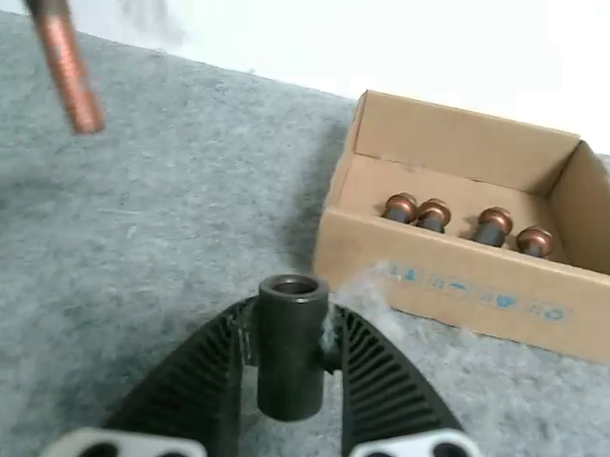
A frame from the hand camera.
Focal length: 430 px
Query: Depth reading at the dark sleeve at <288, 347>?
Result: around 0.11 metres
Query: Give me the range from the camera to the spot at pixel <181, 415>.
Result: around 0.08 metres
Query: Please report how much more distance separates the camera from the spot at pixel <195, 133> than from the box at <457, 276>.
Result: around 0.13 metres
